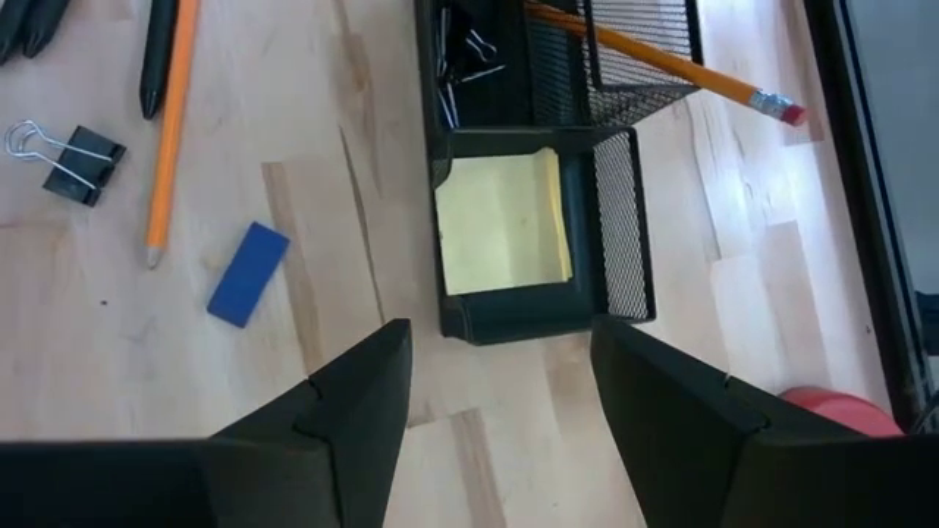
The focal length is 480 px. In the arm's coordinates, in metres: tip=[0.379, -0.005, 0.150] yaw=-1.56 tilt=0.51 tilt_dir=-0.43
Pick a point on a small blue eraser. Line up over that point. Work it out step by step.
Small blue eraser: pixel (247, 275)
Spot straight below the gripper: (420, 323)
Gap right in the picture ≈ -0.088 m
Gap up in the picture ≈ 0.025 m
Picture right, in the arm's axes = (cos(yaw), sin(yaw)) = (cos(-1.56), sin(-1.56)) = (0.011, -1.000)
Picture up, in the arm's axes = (-sin(yaw), cos(yaw)) = (1.000, 0.011)
Move = gap right × picture right + gap up × picture up = -0.088 × (0.011, -1.000) + 0.025 × (1.000, 0.011) = (0.024, 0.088) m
Goal = tip + move = (0.379, -0.005) + (0.024, 0.088) = (0.403, 0.083) m
Distance to move = √(0.024² + 0.088²) = 0.091 m
Lined up before moving (within 0.02 m)? 0.091 ≥ 0.02, so no
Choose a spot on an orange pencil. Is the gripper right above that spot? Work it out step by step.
Orange pencil: pixel (173, 125)
Spot straight below the gripper: (420, 323)
Gap right in the picture ≈ -0.124 m
Gap up in the picture ≈ 0.097 m
Picture right, in the arm's axes = (cos(yaw), sin(yaw)) = (cos(-1.56), sin(-1.56)) = (0.011, -1.000)
Picture up, in the arm's axes = (-sin(yaw), cos(yaw)) = (1.000, 0.011)
Move = gap right × picture right + gap up × picture up = -0.124 × (0.011, -1.000) + 0.097 × (1.000, 0.011) = (0.096, 0.125) m
Goal = tip + move = (0.379, -0.005) + (0.096, 0.125) = (0.475, 0.120) m
Distance to move = √(0.096² + 0.125²) = 0.158 m
Lined up (within 0.02 m)? 0.158 ≥ 0.02, so no
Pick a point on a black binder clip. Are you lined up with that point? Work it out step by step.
Black binder clip: pixel (74, 159)
Spot straight below the gripper: (420, 323)
Gap right in the picture ≈ -0.162 m
Gap up in the picture ≈ 0.077 m
Picture right, in the arm's axes = (cos(yaw), sin(yaw)) = (cos(-1.56), sin(-1.56)) = (0.011, -1.000)
Picture up, in the arm's axes = (-sin(yaw), cos(yaw)) = (1.000, 0.011)
Move = gap right × picture right + gap up × picture up = -0.162 × (0.011, -1.000) + 0.077 × (1.000, 0.011) = (0.075, 0.163) m
Goal = tip + move = (0.379, -0.005) + (0.075, 0.163) = (0.454, 0.158) m
Distance to move = √(0.075² + 0.163²) = 0.179 m
Lined up (within 0.02 m)? 0.179 ≥ 0.02, so no
